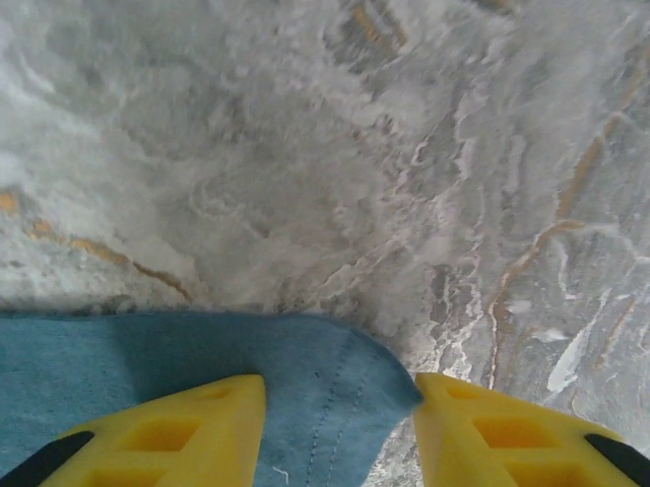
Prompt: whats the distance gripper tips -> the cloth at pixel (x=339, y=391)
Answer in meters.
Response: About 0.003 m.

